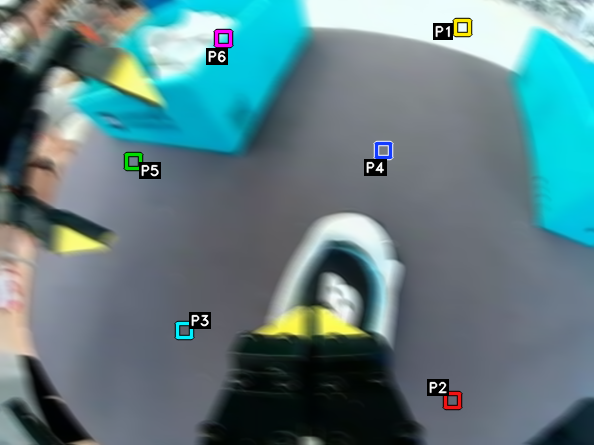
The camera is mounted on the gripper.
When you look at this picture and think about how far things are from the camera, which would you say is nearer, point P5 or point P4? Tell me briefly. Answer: Point P4 is closer.
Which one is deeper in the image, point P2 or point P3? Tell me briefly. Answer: Point P3 is more distant.
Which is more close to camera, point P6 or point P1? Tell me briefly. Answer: Pretty sure it's point P6.
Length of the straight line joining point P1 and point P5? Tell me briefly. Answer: ~26.9 inches
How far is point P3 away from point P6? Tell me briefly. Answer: Looks like 13.1 inches.
